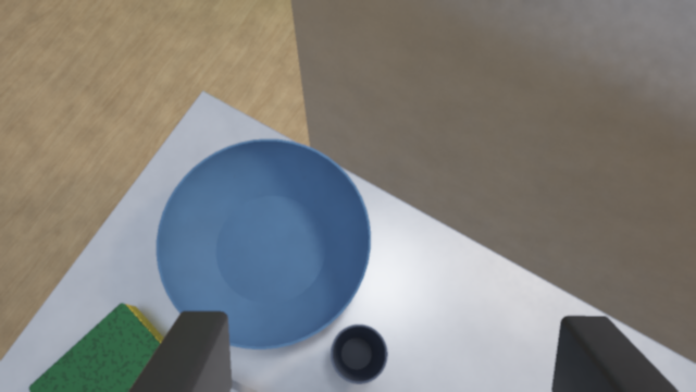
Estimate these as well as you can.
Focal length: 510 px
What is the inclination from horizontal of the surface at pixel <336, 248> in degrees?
roughly 34 deg
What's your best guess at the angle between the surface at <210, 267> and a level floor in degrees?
roughly 32 deg
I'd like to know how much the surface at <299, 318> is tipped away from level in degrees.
roughly 41 deg
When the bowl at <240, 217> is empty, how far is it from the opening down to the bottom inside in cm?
roughly 4.9 cm
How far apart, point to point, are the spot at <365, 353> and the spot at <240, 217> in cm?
roughly 18.6 cm
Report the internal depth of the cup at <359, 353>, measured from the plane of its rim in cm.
roughly 6.2 cm
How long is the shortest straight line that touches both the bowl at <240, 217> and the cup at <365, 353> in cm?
roughly 1.1 cm
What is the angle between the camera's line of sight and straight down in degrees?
roughly 17 deg
